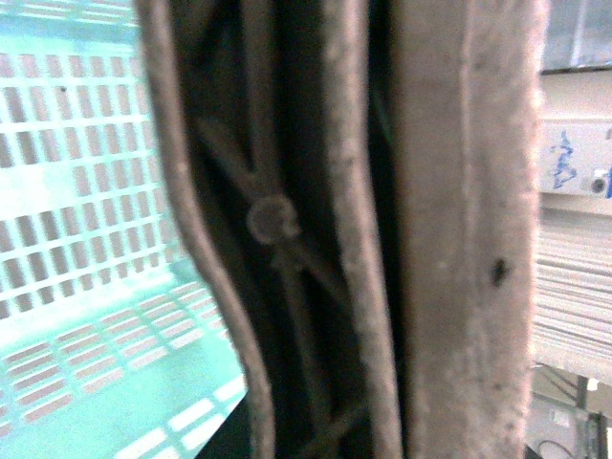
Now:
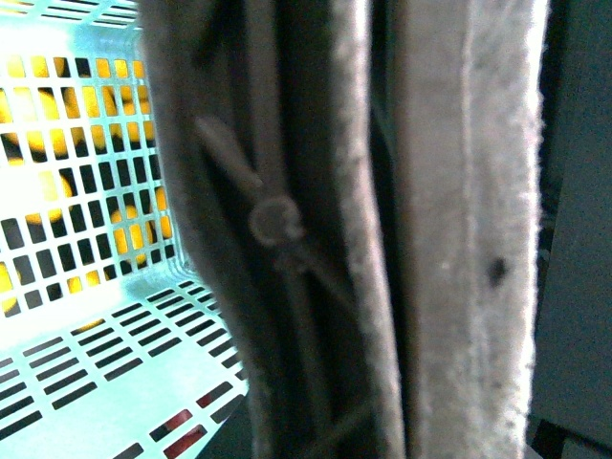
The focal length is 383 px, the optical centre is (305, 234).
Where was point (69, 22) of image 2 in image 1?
out of view
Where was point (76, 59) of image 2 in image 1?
out of view
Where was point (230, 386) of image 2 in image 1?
out of view
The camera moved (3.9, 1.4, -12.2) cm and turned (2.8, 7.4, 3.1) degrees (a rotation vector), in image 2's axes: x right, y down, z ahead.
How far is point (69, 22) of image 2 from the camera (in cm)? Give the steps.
Same point in image 1: out of view, so can't triangulate
Depth ≈ 24.7 cm
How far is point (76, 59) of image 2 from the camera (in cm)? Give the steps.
Same point in image 1: out of view, so can't triangulate
Depth ≈ 25.5 cm
